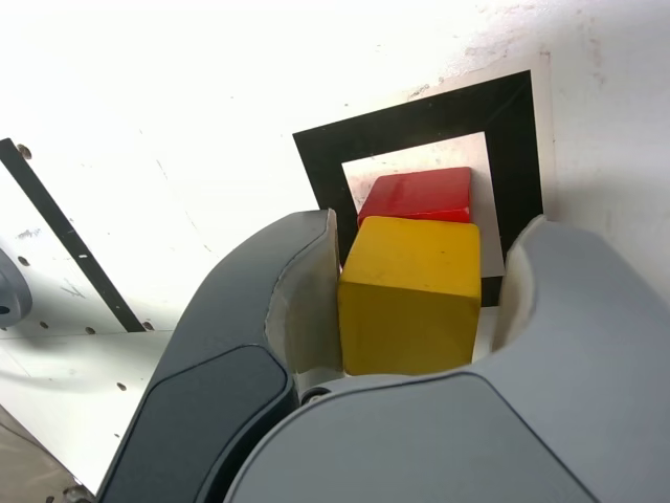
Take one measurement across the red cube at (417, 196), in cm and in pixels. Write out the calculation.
Physical size: about 4.0 cm
Edge pixels: (366, 198), (470, 194)
Size in pixels = sqrt((470 - 366)^2 + (198 - 194)^2) = 104 px
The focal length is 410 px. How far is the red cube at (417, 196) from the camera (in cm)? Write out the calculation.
Distance from the camera = focal length * physical size / size in pixels = 410 * 4.0 / 104 = 15.8 cm
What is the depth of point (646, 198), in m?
0.16
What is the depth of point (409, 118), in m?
0.17
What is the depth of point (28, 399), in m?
0.43
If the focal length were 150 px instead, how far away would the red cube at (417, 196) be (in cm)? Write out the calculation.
Distance from the camera = focal length * physical size / size in pixels = 150 * 4.0 / 104 = 5.8 cm
